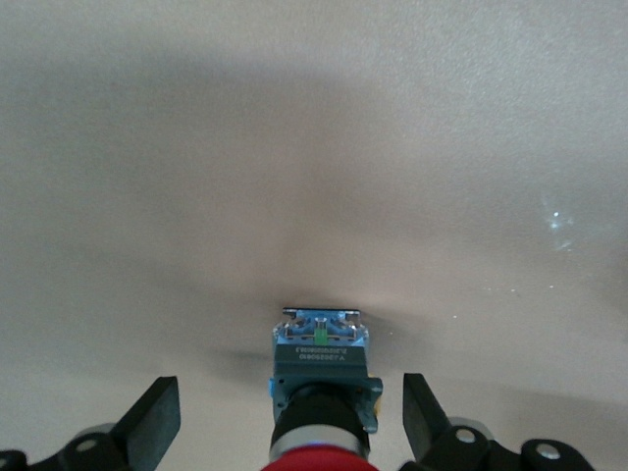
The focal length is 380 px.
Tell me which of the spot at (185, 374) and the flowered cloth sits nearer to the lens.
I can't tell, because I don't see any flowered cloth.
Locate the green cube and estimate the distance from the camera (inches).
I don't see any green cube in this image.
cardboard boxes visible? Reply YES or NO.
NO
Is distance camera to the red button smaller than 10 inches? Reply YES or NO.
YES
